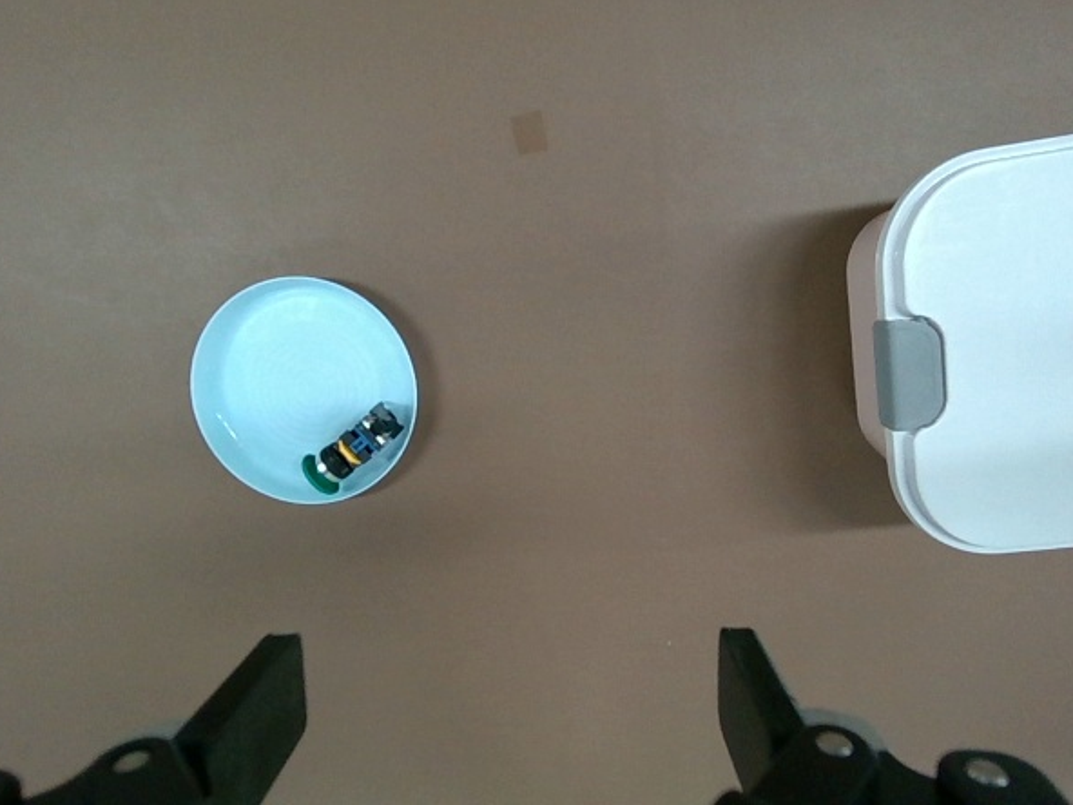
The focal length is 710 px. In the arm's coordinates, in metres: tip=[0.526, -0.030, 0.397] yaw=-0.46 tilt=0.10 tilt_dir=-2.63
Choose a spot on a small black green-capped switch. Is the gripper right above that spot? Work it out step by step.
Small black green-capped switch: at (350, 448)
Where the gripper would land: (576, 369)
Offset right in the image ≈ -0.173 m
Offset up in the image ≈ -0.053 m
Image right, in the arm's axes = (cos(yaw), sin(yaw)) = (cos(-0.46), sin(-0.46)) = (0.896, -0.444)
Image up, in the arm's axes = (-sin(yaw), cos(yaw)) = (0.444, 0.896)
Move = offset right · image right + offset up · image up = -0.173 · (0.896, -0.444) + (-0.053) · (0.444, 0.896) = (-0.179, 0.029) m
New position = tip + move = (0.526, -0.030) + (-0.179, 0.029) = (0.347, -0.001) m
Length of the move = √((-0.179)² + 0.029²) = 0.181 m
Lined up (within 0.02 m)? 0.181 ≥ 0.02, so no
